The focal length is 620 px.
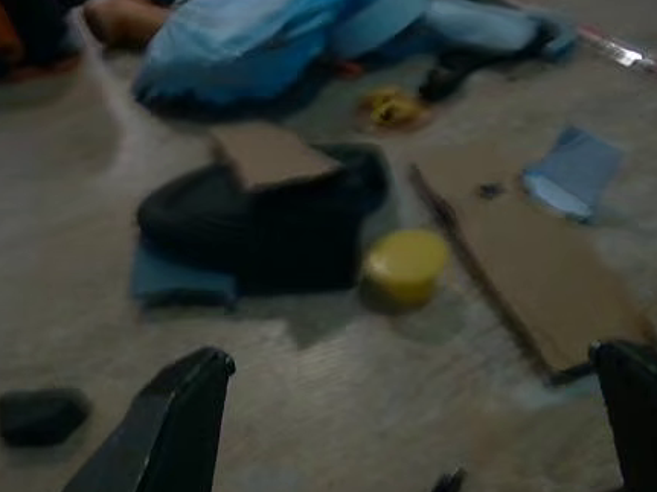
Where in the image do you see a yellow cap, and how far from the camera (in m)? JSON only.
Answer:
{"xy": [406, 268], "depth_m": 0.228}

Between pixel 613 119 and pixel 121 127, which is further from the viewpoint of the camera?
pixel 121 127

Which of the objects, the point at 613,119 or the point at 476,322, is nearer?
the point at 476,322

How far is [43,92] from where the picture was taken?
47.7cm

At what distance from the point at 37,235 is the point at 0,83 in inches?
10.11

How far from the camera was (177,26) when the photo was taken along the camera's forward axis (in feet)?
1.248

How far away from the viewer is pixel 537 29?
389 mm

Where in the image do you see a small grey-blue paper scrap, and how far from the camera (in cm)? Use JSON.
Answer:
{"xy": [575, 168], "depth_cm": 27.3}

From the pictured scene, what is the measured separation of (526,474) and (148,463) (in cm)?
12.9

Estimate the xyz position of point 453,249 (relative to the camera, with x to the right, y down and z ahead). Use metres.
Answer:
(0.052, 0.002, 0.254)

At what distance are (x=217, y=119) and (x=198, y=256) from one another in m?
0.166

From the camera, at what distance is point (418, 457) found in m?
0.180

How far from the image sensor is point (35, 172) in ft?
1.215

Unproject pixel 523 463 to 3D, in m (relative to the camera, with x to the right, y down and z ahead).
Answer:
(0.056, 0.062, 0.173)

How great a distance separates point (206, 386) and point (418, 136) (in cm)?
25.8

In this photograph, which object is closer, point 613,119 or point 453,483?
point 453,483

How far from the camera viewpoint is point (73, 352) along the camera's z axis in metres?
0.242

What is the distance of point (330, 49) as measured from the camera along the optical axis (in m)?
0.407

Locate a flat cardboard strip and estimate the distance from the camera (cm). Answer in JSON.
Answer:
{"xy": [529, 259], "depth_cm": 23.7}

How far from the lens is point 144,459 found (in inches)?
2.92
